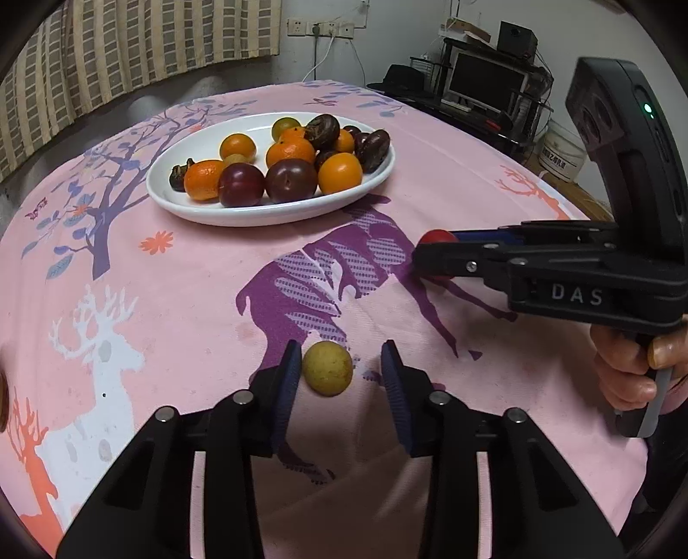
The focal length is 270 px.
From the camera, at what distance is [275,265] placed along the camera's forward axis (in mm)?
172

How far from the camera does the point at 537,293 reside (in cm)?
8.2

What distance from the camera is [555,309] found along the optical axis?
0.243 feet

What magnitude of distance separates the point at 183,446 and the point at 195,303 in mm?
106

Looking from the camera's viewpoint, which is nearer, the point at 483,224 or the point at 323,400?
the point at 323,400

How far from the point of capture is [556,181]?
84.3 centimetres

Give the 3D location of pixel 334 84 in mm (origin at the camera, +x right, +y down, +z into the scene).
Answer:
(-15, -533, 562)

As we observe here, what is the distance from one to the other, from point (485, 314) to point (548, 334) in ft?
0.198

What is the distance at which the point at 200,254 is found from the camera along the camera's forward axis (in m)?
0.174

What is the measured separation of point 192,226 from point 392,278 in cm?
16.5

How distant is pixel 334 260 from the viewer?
18.0cm

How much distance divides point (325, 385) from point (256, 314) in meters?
0.063

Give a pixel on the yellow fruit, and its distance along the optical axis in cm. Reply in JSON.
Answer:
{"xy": [328, 368], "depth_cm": 11.5}

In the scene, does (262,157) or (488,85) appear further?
(488,85)

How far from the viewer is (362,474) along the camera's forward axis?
99mm

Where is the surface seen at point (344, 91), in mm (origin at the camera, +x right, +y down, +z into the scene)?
(10, -455, 510)

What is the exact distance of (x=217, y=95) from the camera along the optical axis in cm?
46.4

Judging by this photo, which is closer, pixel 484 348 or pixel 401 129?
pixel 484 348
